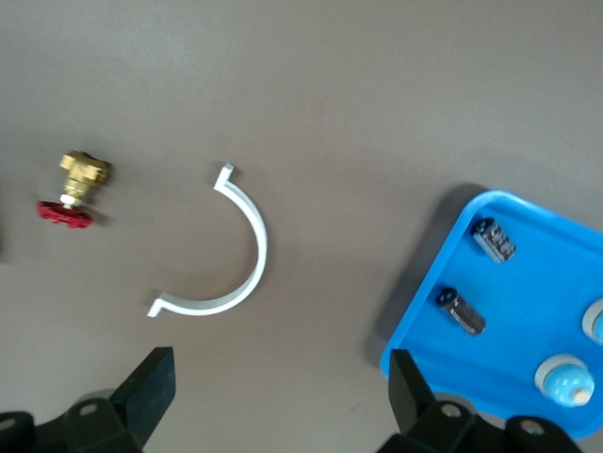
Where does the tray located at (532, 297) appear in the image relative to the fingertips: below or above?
Above

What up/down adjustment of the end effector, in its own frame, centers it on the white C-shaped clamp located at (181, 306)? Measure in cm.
4.8 centimetres down

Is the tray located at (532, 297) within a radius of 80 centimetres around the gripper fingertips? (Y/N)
Y

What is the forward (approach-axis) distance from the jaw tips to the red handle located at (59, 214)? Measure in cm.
20.5 centimetres

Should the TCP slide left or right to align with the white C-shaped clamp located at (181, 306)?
Left

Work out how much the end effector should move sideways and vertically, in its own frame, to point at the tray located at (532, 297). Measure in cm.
29.9 centimetres to the right, 4.9 centimetres down

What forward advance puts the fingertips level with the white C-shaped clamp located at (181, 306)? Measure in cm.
25.6 centimetres

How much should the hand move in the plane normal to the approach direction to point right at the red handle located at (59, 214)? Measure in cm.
23.6 centimetres to the left, 6.0 centimetres up

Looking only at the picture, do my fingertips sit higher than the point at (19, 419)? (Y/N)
Y

